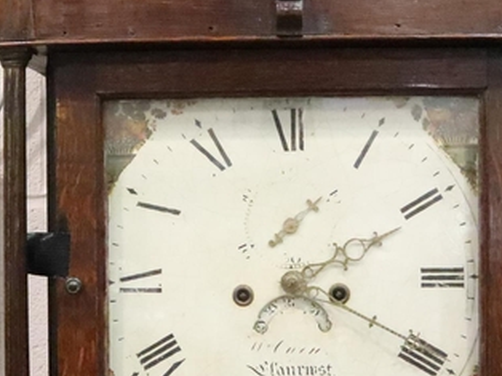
- Please report the distance between the lens and the spot at pixel <323, 316>. Answer in m. Tell me briefly.
- Estimated at 1.21 metres.
- Please report the distance between the lens and the spot at pixel <382, 248>. Answer in m. Tell me briefly.
- Estimated at 1.21 metres.
- Please report the distance between the lens and the clock hand located at <410, 340>. Answer in m. Tell me briefly.
- Estimated at 1.21 metres.
